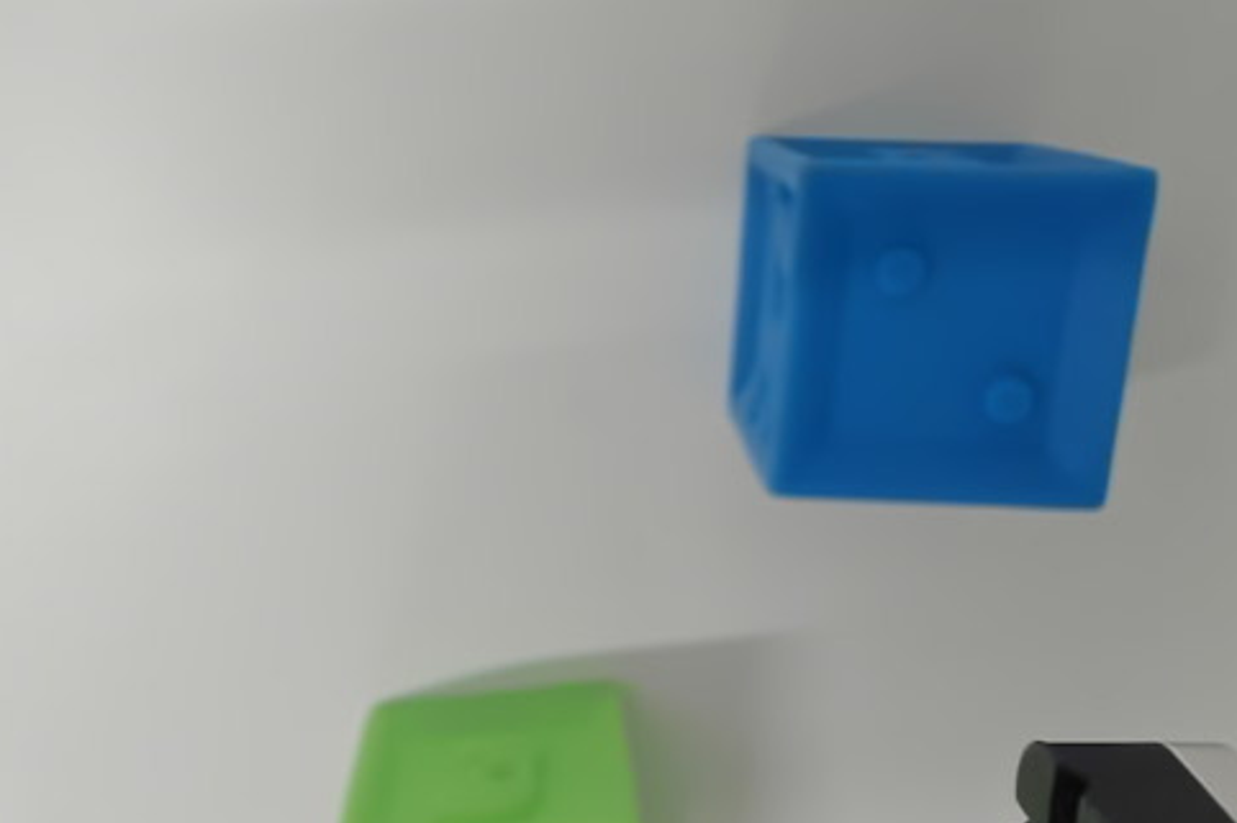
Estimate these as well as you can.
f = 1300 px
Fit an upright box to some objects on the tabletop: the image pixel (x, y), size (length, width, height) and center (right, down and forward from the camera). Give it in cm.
- blue cube: [917, 321]; [5.4, 5.4, 5.4]; [4.9, -1.9, 22.9] cm

